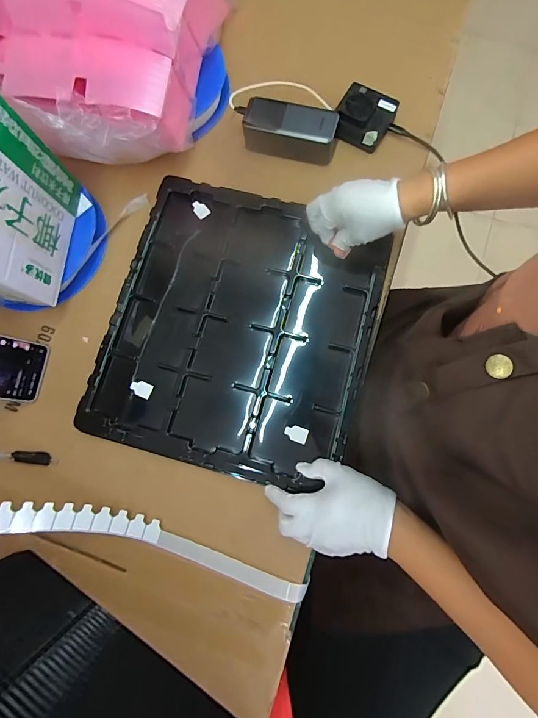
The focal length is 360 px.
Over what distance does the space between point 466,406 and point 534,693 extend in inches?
11.17

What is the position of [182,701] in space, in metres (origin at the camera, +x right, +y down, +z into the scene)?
(-0.112, 0.447, 0.504)

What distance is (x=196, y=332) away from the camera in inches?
18.98

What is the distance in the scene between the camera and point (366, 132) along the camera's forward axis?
48.8 centimetres

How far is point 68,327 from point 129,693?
18.86 inches

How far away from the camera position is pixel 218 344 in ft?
1.58

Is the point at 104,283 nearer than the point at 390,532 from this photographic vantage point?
No

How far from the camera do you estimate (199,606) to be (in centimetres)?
44.3

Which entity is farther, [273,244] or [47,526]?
[273,244]

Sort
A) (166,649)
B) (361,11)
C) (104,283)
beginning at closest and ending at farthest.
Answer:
1. (166,649)
2. (104,283)
3. (361,11)

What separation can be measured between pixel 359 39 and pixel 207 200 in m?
0.40

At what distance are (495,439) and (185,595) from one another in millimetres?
392

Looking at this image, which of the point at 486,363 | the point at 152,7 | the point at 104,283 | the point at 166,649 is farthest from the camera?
the point at 104,283

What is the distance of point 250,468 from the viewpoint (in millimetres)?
449

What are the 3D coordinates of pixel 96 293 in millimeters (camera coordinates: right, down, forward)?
(-243, -95, 512)

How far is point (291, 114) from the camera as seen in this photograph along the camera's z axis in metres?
0.48

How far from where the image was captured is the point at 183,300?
48.5 cm

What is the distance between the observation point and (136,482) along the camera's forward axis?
1.511ft

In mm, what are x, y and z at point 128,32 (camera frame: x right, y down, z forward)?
(-155, -361, 384)

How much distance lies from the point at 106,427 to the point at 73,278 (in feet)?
0.70

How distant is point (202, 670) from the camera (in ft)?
1.40

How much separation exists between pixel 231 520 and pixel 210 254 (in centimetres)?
34.4

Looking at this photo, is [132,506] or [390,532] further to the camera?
[132,506]
